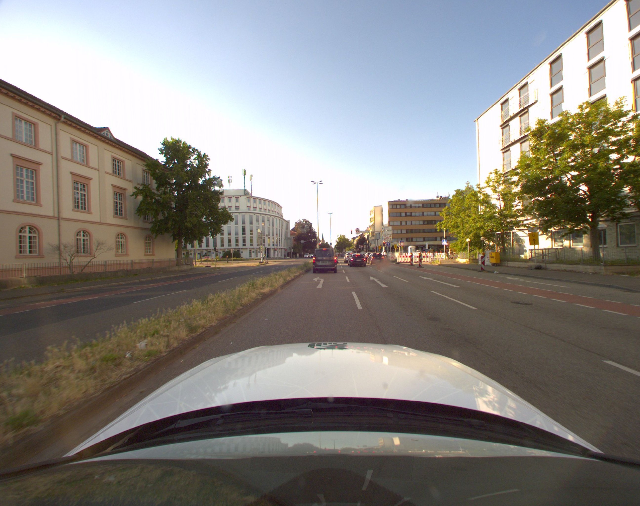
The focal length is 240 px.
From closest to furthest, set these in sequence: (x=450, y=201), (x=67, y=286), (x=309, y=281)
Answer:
(x=309, y=281) → (x=67, y=286) → (x=450, y=201)

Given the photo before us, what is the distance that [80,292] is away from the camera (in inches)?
483

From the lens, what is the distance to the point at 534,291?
8.90 meters

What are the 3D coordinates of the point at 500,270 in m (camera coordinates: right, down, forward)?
(12.98, 1.36, 17.65)

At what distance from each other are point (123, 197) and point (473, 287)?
3160 centimetres

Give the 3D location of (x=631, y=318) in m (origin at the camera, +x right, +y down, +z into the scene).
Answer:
(6.68, 1.44, 5.21)

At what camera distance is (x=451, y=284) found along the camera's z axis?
10833 mm

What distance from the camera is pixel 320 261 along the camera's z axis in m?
17.8

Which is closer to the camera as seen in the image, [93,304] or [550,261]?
[93,304]

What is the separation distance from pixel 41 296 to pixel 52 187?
39.9 ft

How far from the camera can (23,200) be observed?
17.0 m

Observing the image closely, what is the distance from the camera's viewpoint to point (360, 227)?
43.9 meters

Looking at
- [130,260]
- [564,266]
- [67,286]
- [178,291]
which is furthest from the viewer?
[130,260]

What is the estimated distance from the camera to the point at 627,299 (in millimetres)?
7253

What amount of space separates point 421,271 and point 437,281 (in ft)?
21.8

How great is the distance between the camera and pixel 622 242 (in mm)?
16984

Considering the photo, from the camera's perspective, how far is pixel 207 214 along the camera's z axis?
2691cm

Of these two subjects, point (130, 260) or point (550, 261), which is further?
point (130, 260)

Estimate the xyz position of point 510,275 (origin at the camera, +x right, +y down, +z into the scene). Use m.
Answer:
(11.90, 1.50, 15.33)

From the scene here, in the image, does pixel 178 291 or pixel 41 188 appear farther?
pixel 41 188

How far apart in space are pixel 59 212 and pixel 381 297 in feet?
83.7

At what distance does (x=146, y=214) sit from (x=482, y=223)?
33111 mm

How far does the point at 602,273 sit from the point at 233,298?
61.6 feet
